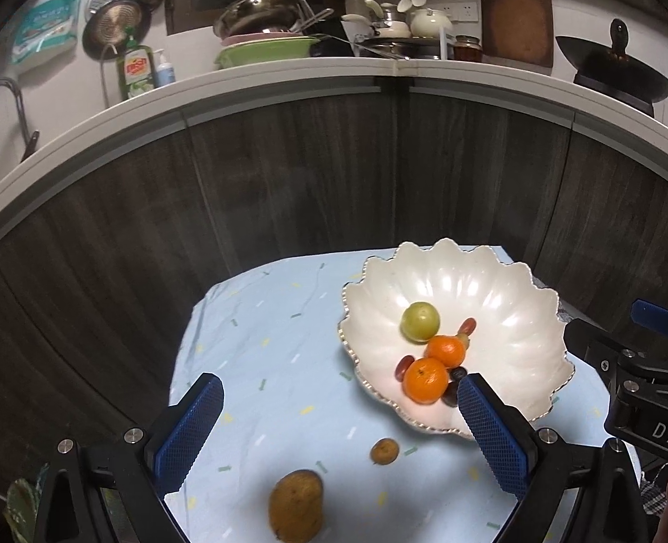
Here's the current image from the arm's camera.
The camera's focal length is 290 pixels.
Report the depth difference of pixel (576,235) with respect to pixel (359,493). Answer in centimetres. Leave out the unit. 14.8
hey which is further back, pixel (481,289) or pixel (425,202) pixel (425,202)
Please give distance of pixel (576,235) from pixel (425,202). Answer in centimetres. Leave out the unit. 35.5
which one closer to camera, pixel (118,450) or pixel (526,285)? pixel (118,450)
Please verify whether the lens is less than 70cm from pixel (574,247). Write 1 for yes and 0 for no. 1
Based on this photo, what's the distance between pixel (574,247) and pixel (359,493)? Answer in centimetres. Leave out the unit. 49.6
